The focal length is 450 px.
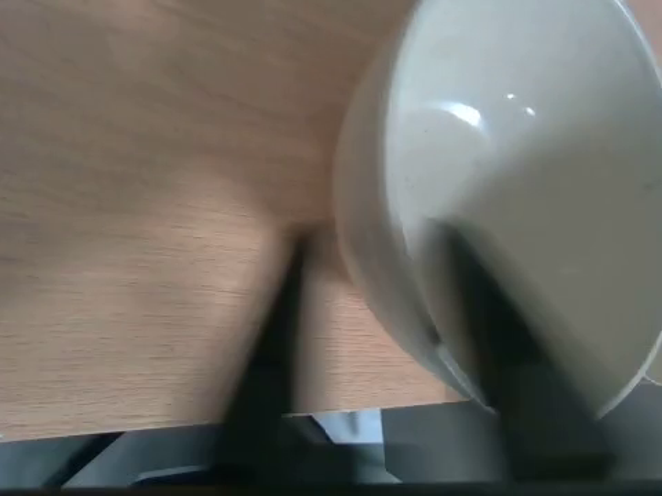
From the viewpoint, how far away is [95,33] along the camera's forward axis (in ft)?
0.494

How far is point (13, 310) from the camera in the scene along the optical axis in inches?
5.44

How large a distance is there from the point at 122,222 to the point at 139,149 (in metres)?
0.026

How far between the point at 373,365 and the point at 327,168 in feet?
0.305

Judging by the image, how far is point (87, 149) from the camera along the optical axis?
5.93 inches

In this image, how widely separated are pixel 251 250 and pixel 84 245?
0.190ft

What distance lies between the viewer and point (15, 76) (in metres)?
0.140

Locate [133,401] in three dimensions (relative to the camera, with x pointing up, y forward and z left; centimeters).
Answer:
(-5.3, 15.5, 6.8)

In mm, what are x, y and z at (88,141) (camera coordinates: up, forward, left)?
(35, 151, 80)

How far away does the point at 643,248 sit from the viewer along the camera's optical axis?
6.07 inches

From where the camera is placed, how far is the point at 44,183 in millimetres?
145

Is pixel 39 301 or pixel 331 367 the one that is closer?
pixel 39 301

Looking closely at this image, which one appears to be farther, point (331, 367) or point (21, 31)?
point (331, 367)

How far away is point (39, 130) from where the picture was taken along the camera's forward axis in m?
0.144

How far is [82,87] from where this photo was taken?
0.489 ft

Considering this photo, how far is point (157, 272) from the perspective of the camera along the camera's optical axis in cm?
16.3

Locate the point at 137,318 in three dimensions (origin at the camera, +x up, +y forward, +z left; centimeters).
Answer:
(-2.5, 15.8, 6.7)

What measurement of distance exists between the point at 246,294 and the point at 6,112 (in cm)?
9.6

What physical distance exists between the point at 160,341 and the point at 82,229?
4.6 cm

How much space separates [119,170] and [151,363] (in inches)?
2.66
